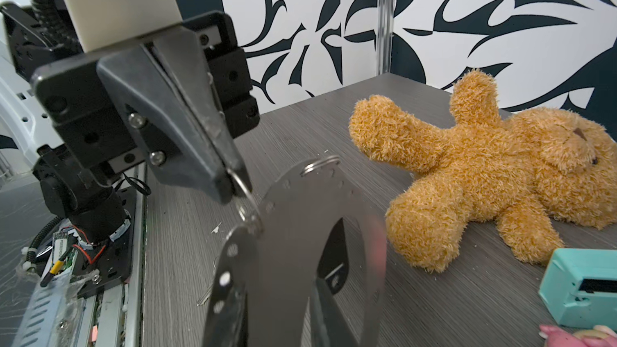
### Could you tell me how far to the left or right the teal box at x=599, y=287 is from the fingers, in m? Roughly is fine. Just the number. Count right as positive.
+0.26

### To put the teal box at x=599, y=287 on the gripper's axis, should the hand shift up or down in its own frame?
down

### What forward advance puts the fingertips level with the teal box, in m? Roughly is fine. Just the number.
0.08

